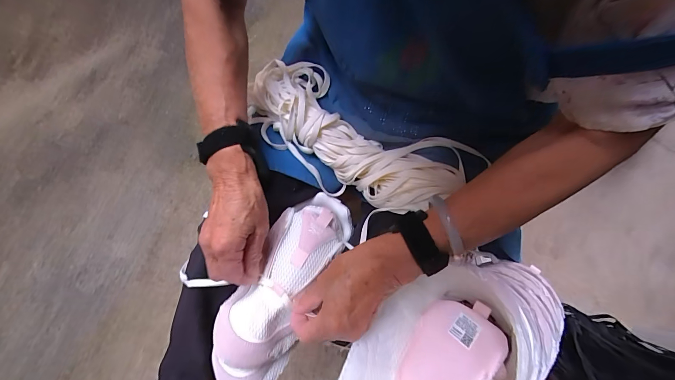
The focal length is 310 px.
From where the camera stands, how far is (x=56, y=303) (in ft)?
2.26

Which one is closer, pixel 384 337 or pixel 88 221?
pixel 384 337

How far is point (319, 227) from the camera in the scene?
37.4cm

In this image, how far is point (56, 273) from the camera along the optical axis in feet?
2.33

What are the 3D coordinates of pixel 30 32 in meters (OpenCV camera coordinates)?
(-0.967, -0.496, 0.971)

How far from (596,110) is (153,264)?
0.82 meters

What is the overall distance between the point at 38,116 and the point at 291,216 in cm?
93.2

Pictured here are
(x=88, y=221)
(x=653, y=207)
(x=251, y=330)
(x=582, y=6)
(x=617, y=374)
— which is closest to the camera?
(x=582, y=6)

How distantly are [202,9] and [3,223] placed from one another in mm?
853

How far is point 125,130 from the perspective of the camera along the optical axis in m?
0.84

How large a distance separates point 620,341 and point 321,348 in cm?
58.9

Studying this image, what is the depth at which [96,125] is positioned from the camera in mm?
852

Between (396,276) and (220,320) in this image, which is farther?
(220,320)

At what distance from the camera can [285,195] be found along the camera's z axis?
404 millimetres

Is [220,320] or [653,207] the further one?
[653,207]

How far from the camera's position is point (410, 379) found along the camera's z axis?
0.30 m

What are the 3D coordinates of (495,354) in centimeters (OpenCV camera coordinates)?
(14.2, 14.8, 27.7)

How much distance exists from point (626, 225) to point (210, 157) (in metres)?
1.02

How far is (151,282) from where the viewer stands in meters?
0.71

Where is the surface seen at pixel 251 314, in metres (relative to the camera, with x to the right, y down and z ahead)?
(-0.093, 0.134, 0.331)

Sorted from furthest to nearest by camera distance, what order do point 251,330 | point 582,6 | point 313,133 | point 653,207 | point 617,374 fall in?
point 653,207 → point 617,374 → point 313,133 → point 251,330 → point 582,6

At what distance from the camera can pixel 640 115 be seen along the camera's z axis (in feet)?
0.66
